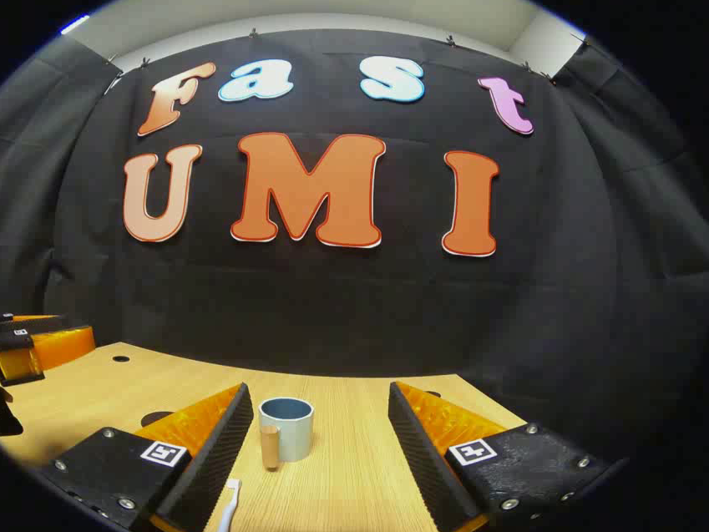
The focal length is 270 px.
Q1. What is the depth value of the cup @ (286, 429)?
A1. 10.1 inches

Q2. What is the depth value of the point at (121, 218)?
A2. 19.7 inches

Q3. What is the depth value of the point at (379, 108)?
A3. 20.8 inches

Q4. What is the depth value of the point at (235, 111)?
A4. 19.4 inches

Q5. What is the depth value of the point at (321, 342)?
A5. 23.5 inches

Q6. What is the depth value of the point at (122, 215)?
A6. 19.8 inches

